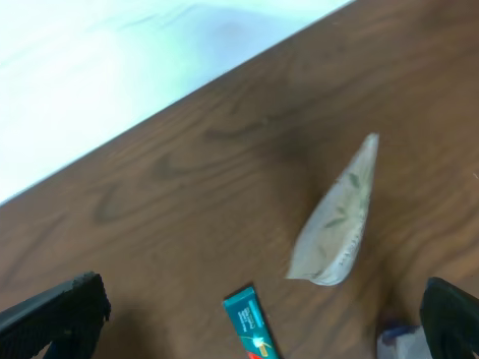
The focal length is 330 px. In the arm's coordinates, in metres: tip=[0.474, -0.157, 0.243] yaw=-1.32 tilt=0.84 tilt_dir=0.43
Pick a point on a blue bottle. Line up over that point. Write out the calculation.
Blue bottle: pixel (403, 349)
Where the gripper would land: (308, 314)
Error right in the picture ≈ 0.066 m
Error up in the picture ≈ -0.022 m
Picture right, in the arm's axes = (cos(yaw), sin(yaw)) = (cos(-1.32), sin(-1.32)) = (0.248, -0.969)
Picture up, in the arm's axes = (-sin(yaw), cos(yaw)) = (0.969, 0.248)
Move = error right · picture right + error up · picture up = 0.066 · (0.248, -0.969) + (-0.022) · (0.969, 0.248) = (-0.005, -0.069) m
Target = tip + move = (0.474, -0.157) + (-0.005, -0.069) = (0.469, -0.226) m
Distance to move = √((-0.005)² + (-0.069)²) = 0.069 m
Lined up before moving (within 0.02 m)? 0.069 ≥ 0.02, so no
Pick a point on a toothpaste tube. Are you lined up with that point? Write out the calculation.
Toothpaste tube: pixel (253, 327)
Where the gripper would land: (308, 314)
Error right in the picture ≈ -0.052 m
Error up in the picture ≈ -0.013 m
Picture right, in the arm's axes = (cos(yaw), sin(yaw)) = (cos(-1.32), sin(-1.32)) = (0.248, -0.969)
Picture up, in the arm's axes = (-sin(yaw), cos(yaw)) = (0.969, 0.248)
Move = error right · picture right + error up · picture up = -0.052 · (0.248, -0.969) + (-0.013) · (0.969, 0.248) = (-0.025, 0.047) m
Target = tip + move = (0.474, -0.157) + (-0.025, 0.047) = (0.449, -0.110) m
Distance to move = √((-0.025)² + 0.047²) = 0.053 m
Lined up (within 0.02 m)? 0.053 ≥ 0.02, so no
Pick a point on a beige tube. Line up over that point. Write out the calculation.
Beige tube: pixel (340, 224)
Where the gripper would land: (308, 314)
Error right in the picture ≈ 0.028 m
Error up in the picture ≈ 0.040 m
Picture right, in the arm's axes = (cos(yaw), sin(yaw)) = (cos(-1.32), sin(-1.32)) = (0.248, -0.969)
Picture up, in the arm's axes = (-sin(yaw), cos(yaw)) = (0.969, 0.248)
Move = error right · picture right + error up · picture up = 0.028 · (0.248, -0.969) + 0.040 · (0.969, 0.248) = (0.046, -0.017) m
Target = tip + move = (0.474, -0.157) + (0.046, -0.017) = (0.520, -0.174) m
Distance to move = √(0.046² + (-0.017)²) = 0.049 m
Lined up before moving (within 0.02 m)? 0.049 ≥ 0.02, so no
